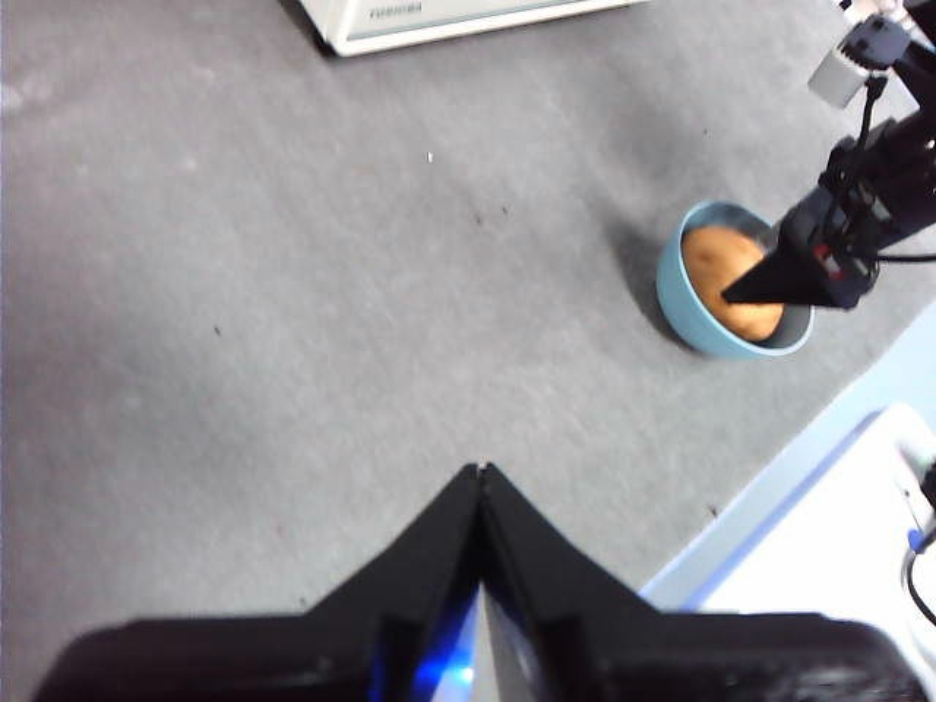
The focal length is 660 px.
(1) If the potato near <720, 255> must leave the photo by the nearest side, which way does it travel, right or left?
Solution: Right.
(2) If this photo were rotated 180 degrees, would the blue bowl near <693, 322> end up left of centre?
Solution: Yes.
(3) If you were aiming the camera, would you swing it right or left to put the potato near <720, 255> dead centre?
Solution: Right.
